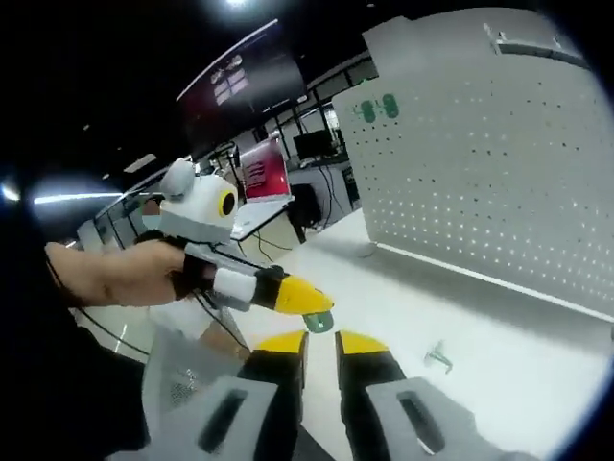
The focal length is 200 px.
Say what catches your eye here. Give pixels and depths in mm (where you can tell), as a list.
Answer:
- red-lit monitor (261, 173): 782 mm
- white pegboard mounting plate (489, 154)

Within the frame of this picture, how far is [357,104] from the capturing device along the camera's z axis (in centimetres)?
32.8

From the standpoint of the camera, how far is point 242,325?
0.39m

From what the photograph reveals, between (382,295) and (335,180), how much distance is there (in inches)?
82.80

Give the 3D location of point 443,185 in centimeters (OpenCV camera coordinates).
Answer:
(20.7, -8.3, 28.4)

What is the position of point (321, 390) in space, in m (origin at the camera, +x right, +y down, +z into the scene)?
(0.004, 0.217, 0.224)

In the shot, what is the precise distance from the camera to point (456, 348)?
0.680 ft

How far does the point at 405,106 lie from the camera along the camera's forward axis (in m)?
0.26

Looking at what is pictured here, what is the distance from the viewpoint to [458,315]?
0.25 meters

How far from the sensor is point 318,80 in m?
3.47

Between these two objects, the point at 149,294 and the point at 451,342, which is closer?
the point at 149,294

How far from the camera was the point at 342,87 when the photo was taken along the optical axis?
324.5 centimetres

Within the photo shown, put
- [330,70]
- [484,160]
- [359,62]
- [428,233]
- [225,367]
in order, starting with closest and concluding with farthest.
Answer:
[484,160] < [225,367] < [428,233] < [359,62] < [330,70]

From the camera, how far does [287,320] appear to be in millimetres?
372

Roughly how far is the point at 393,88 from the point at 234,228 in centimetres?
63.4

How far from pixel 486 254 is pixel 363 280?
0.839ft

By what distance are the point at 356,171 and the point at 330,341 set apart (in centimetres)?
34.9

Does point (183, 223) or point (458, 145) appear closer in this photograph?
point (183, 223)
